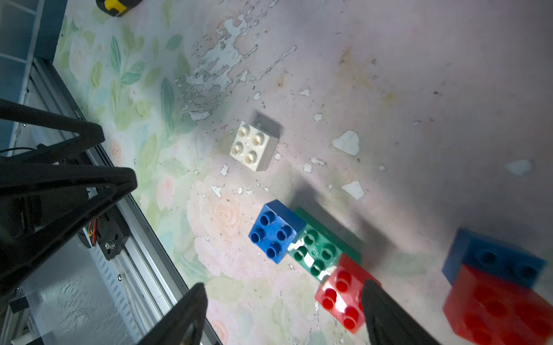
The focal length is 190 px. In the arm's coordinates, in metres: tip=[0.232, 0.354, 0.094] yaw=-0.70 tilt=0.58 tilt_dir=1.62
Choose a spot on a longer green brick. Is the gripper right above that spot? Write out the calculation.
Longer green brick: at (319, 251)
Where the gripper would land: (310, 244)
Gap right in the image: about 0.007 m
Gap up in the image: about -0.003 m
Image right, in the arm's axes = (cos(yaw), sin(yaw)) = (cos(-0.70), sin(-0.70)) = (0.765, -0.644)
Image up, in the arm's axes = (-sin(yaw), cos(yaw)) = (0.644, 0.765)
Move = gap right * image right + gap up * image up = 0.007 * (0.765, -0.644) + (-0.003) * (0.644, 0.765) = (0.003, -0.007) m
Goal = tip + move = (0.232, 0.354) + (0.003, -0.007) = (0.235, 0.347) m
Distance to move = sqrt(0.003^2 + (-0.007)^2) = 0.008 m
Lined up (within 0.02 m)? 0.008 < 0.02, so yes
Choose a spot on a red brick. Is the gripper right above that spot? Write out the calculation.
Red brick: at (341, 298)
Where the gripper would land: (310, 244)
Gap right in the image: about 0.025 m
Gap up in the image: about -0.025 m
Image right, in the arm's axes = (cos(yaw), sin(yaw)) = (cos(-0.70), sin(-0.70)) = (0.765, -0.644)
Image up, in the arm's axes = (-sin(yaw), cos(yaw)) = (0.644, 0.765)
Move = gap right * image right + gap up * image up = 0.025 * (0.765, -0.644) + (-0.025) * (0.644, 0.765) = (0.003, -0.035) m
Goal = tip + move = (0.232, 0.354) + (0.003, -0.035) = (0.235, 0.319) m
Distance to move = sqrt(0.003^2 + (-0.035)^2) = 0.035 m
Lined up (within 0.02 m)? 0.035 >= 0.02, so no
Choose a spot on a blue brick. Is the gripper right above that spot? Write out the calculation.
Blue brick: at (274, 230)
Where the gripper would land: (310, 244)
Gap right in the image: about -0.024 m
Gap up in the image: about 0.011 m
Image right, in the arm's axes = (cos(yaw), sin(yaw)) = (cos(-0.70), sin(-0.70)) = (0.765, -0.644)
Image up, in the arm's axes = (-sin(yaw), cos(yaw)) = (0.644, 0.765)
Move = gap right * image right + gap up * image up = -0.024 * (0.765, -0.644) + 0.011 * (0.644, 0.765) = (-0.011, 0.024) m
Goal = tip + move = (0.232, 0.354) + (-0.011, 0.024) = (0.221, 0.378) m
Distance to move = sqrt((-0.011)^2 + 0.024^2) = 0.026 m
Lined up (within 0.02 m)? 0.026 >= 0.02, so no
